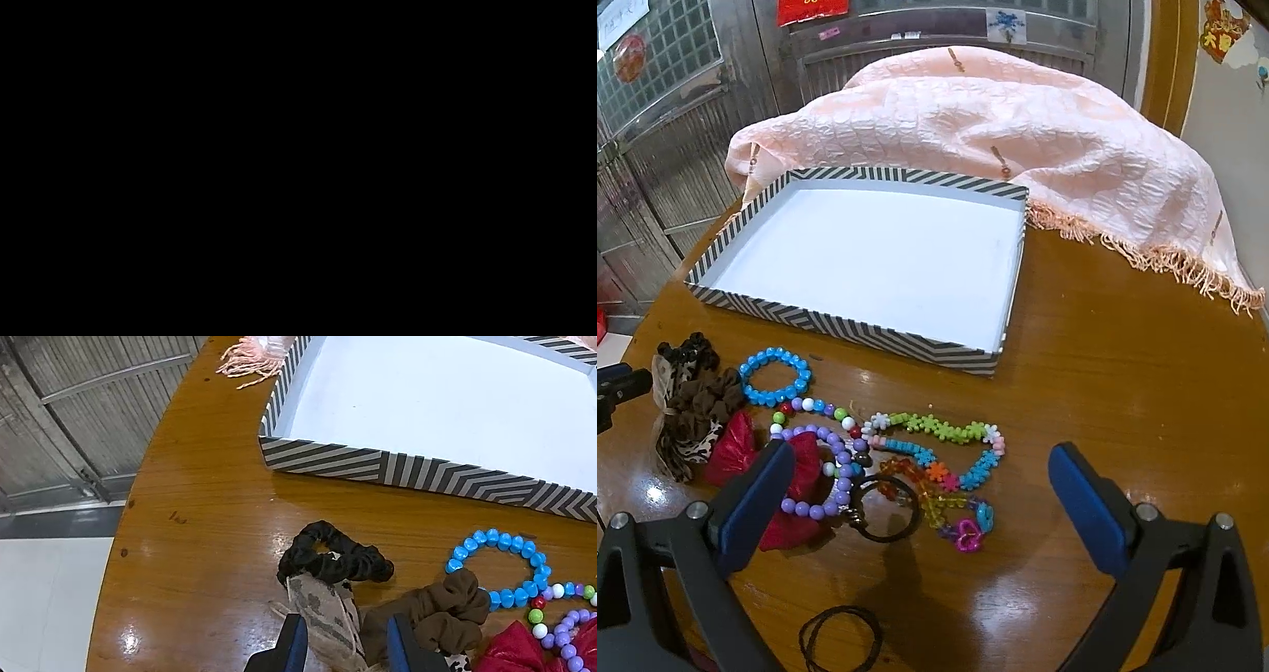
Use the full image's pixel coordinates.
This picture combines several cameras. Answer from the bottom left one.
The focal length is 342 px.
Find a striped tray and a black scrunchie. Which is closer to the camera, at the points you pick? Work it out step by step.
Striped tray: at (404, 472), depth ≈ 20.9 cm
Black scrunchie: at (335, 561), depth ≈ 16.4 cm
Compare the depths: 16.4 < 20.9
Closer to the camera: black scrunchie
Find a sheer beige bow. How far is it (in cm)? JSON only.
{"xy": [332, 624], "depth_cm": 15.6}
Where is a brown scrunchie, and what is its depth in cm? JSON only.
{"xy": [448, 611], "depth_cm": 17.0}
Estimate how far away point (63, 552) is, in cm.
108.3
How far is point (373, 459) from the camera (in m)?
0.201
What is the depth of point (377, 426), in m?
0.251
